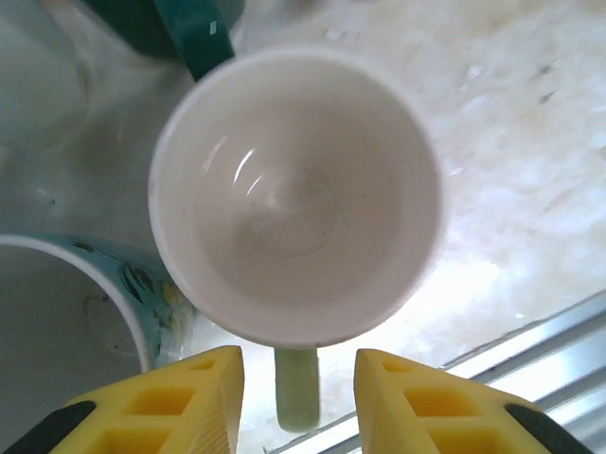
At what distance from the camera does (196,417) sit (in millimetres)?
59

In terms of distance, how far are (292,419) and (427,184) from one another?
80mm

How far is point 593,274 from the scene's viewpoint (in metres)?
0.211

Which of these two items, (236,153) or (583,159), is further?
(583,159)

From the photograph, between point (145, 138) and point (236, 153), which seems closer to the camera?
point (236, 153)

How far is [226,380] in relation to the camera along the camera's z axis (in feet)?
0.248

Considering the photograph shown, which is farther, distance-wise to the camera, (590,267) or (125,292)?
(590,267)

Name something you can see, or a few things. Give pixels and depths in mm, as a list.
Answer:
- handle (295,398): 110 mm
- teal patterned mug (143,294): 109 mm

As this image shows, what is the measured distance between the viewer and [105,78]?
7.86 inches

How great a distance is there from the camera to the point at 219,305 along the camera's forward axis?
4.02 inches

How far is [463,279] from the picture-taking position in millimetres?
208

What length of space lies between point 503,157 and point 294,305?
165mm

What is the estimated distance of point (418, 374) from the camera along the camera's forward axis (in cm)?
7.6

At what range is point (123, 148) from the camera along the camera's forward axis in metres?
0.200

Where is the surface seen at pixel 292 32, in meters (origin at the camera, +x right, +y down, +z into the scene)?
(-0.003, -0.109, 0.204)

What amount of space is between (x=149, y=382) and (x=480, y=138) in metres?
0.207

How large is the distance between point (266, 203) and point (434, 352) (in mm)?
125

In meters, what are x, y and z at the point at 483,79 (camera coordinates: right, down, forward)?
(0.105, -0.085, 0.208)
